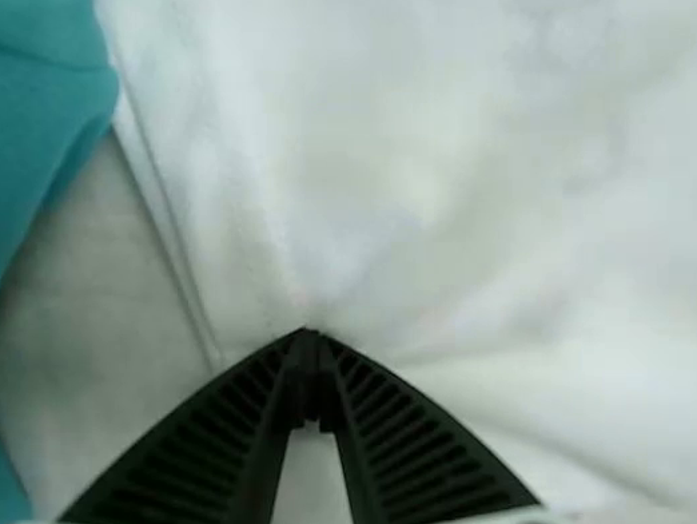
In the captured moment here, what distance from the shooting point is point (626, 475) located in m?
0.131

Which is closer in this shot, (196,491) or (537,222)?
(196,491)

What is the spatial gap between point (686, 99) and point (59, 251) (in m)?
0.120

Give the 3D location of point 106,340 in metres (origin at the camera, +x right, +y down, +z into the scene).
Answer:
(-0.050, 0.016, 0.124)

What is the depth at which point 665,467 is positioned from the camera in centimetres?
12.9

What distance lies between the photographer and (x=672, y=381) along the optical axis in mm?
127

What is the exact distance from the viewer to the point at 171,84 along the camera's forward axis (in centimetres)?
11.1

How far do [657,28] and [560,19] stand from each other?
0.059 feet

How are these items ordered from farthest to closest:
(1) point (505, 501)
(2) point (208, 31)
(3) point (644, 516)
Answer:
(3) point (644, 516) → (2) point (208, 31) → (1) point (505, 501)

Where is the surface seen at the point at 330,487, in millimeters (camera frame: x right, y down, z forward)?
(-4, 50, 133)

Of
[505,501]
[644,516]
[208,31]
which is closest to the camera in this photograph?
[505,501]

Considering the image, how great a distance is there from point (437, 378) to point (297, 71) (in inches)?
2.69

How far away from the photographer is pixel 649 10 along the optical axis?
0.103m

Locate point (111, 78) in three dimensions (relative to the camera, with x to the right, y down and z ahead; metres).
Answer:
(-0.031, -0.024, 0.080)

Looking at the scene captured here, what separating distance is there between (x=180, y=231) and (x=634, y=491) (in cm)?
11.1

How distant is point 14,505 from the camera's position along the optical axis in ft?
0.421

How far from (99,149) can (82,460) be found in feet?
0.226

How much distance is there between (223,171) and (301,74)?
0.92 inches

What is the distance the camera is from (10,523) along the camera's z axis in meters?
0.127

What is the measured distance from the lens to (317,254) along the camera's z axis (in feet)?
0.396

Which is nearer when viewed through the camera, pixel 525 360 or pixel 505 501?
pixel 505 501

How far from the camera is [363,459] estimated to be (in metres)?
0.088

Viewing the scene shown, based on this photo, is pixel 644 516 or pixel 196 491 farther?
pixel 644 516
